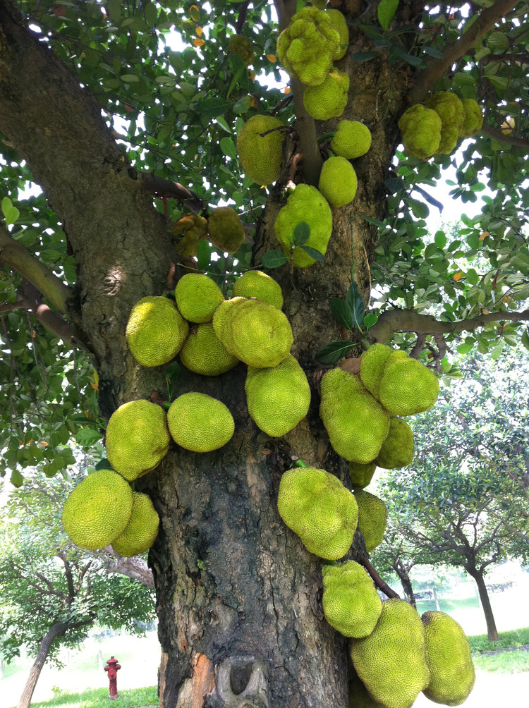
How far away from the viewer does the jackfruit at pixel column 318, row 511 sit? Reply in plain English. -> Maybe 2.41 meters.
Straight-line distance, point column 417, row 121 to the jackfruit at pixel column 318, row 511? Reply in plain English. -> 1.83 meters or so.
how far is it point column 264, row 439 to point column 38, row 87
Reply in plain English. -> 1.85 meters or so.
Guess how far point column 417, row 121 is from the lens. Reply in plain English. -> That's 3.31 meters.
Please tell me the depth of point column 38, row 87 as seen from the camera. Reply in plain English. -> Roughly 3.25 meters from the viewpoint.
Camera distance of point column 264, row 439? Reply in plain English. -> That's 2.58 meters.
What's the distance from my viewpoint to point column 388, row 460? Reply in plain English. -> It's about 3.05 meters away.
